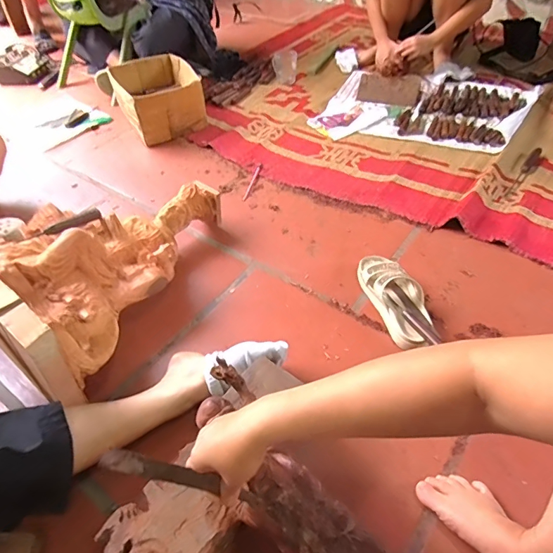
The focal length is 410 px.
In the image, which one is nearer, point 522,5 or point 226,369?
point 226,369

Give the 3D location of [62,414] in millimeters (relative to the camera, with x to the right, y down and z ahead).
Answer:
(-306, 198, 588)

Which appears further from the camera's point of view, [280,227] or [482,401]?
[280,227]

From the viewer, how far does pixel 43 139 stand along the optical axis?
1337 mm

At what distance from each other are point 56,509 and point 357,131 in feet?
3.966

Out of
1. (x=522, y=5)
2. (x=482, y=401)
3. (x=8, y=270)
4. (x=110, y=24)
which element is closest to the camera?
(x=482, y=401)

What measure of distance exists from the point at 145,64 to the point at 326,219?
87.8 centimetres

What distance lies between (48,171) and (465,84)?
4.700ft

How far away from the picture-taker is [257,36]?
2.092 meters

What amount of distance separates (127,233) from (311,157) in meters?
0.616

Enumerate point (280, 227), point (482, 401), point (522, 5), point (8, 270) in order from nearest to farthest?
1. point (482, 401)
2. point (8, 270)
3. point (280, 227)
4. point (522, 5)

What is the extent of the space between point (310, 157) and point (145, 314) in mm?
690

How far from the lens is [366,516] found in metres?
0.564

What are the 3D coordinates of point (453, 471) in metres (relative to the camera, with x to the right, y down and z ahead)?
(0.261, 0.287, 0.605)

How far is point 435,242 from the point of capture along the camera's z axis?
3.080ft

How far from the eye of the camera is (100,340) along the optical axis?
0.681m

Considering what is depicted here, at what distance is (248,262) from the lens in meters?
0.944

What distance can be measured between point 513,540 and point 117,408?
55.4 cm

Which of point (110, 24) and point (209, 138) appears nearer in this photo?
point (209, 138)

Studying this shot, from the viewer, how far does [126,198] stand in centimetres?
113.1

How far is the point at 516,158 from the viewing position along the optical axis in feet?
3.777

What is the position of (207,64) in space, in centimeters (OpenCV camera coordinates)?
(-27.3, -83.5, 161.5)

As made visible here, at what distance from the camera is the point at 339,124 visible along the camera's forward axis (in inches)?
52.66
